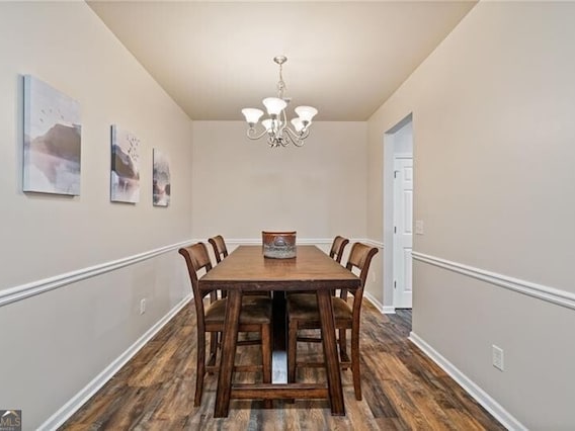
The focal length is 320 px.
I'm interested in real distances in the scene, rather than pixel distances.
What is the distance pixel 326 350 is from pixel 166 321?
2204 mm

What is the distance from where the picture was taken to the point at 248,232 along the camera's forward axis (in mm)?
4519

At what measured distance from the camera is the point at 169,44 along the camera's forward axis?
2414 mm

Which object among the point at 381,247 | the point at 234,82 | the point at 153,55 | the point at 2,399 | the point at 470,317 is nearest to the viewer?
the point at 2,399

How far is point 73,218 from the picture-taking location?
1.83 m

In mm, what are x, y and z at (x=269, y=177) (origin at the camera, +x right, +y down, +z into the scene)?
(-250, -533, 4516)

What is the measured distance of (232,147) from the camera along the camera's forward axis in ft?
14.8

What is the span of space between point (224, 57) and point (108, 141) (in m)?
1.13

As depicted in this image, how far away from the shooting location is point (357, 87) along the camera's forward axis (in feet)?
10.8

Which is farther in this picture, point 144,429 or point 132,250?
point 132,250

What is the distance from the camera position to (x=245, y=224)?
14.8 ft

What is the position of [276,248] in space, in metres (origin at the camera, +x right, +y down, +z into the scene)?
(-0.08, 0.25, 2.42)

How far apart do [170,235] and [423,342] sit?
2741 mm

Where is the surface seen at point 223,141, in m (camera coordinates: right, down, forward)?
(-0.90, -1.04, 4.51)

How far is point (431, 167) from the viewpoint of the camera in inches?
104

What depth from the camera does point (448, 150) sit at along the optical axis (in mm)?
2363

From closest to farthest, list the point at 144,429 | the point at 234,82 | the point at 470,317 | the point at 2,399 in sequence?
the point at 2,399 → the point at 144,429 → the point at 470,317 → the point at 234,82

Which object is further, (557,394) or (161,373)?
(161,373)

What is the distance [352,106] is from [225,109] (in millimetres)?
1564

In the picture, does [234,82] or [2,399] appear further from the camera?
[234,82]

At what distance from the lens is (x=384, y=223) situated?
3.84 meters

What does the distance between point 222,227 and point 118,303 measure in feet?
7.33

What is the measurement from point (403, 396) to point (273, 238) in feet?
4.36
